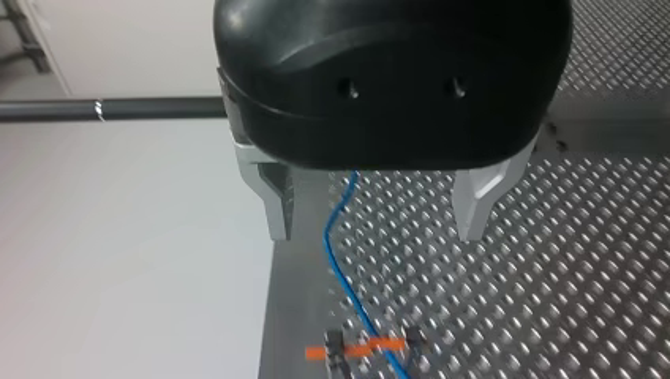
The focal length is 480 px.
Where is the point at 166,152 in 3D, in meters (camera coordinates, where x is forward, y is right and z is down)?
(0.556, -0.201, -0.060)

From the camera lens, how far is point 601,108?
54.6 centimetres

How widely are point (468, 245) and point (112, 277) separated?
30.1cm

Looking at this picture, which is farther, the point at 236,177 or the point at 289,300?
the point at 236,177

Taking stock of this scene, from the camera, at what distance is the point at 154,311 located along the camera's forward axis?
1.242ft

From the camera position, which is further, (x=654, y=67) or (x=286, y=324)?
(x=654, y=67)

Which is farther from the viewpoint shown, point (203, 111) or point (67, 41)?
point (67, 41)

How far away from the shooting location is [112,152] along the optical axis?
55.5 cm

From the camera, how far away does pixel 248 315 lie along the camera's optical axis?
0.370 m

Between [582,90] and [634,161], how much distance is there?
0.134 meters

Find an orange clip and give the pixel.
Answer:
[381, 343]

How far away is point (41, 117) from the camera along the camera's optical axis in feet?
2.062

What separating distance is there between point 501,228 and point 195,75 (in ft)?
5.249

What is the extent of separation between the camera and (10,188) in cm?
50.4

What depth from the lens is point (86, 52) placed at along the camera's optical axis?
1727 mm

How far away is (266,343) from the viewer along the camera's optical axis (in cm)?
34.3

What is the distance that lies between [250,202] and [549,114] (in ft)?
1.128

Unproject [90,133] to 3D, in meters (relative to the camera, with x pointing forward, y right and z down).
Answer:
(0.587, -0.304, -0.087)
